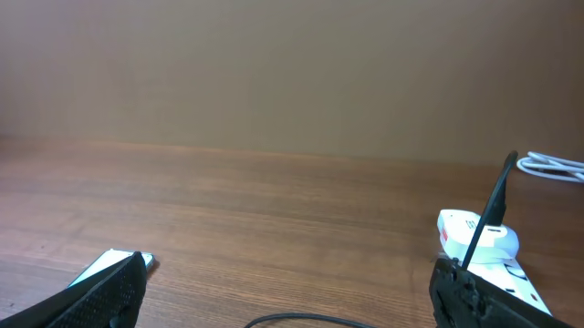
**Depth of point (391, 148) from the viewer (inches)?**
23.7 in

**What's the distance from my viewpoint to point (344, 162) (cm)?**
60.0 cm

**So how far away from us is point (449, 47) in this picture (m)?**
0.505 m

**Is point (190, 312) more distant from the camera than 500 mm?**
no

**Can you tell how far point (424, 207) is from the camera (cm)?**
45.4 cm

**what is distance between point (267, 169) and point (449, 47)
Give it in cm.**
38.8 cm

